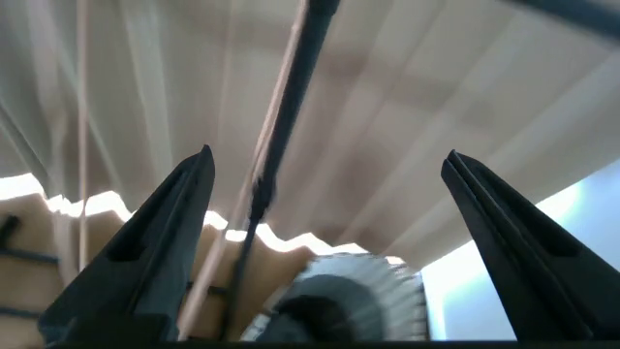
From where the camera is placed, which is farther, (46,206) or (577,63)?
(46,206)

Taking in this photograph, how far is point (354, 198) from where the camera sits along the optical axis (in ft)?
3.373

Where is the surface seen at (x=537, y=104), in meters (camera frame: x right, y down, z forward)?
(0.508, -0.163, 0.699)

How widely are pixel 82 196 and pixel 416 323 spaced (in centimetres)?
105.5

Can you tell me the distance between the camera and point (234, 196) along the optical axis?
1049mm

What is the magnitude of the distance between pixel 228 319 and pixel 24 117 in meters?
0.799

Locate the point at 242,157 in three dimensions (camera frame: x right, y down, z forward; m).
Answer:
(-0.187, -0.054, 0.883)

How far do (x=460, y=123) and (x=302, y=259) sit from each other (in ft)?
2.452

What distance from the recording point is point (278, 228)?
1.209 m

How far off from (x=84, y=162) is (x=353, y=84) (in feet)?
2.516

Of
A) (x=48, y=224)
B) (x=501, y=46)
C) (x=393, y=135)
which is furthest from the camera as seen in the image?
(x=48, y=224)

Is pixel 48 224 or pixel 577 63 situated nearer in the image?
pixel 577 63

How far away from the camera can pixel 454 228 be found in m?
1.067

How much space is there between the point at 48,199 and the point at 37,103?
465mm

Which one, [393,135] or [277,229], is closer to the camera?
[393,135]

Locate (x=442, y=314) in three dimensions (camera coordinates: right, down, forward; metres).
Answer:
(0.457, 0.474, 1.085)

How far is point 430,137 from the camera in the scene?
2.585 ft

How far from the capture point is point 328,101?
70.2cm

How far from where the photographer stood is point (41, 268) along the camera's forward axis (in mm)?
947

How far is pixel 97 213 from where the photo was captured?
3.489ft

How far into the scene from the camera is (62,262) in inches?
38.24

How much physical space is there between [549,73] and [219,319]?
111.9 cm

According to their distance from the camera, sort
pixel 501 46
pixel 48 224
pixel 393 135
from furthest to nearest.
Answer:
pixel 48 224, pixel 393 135, pixel 501 46
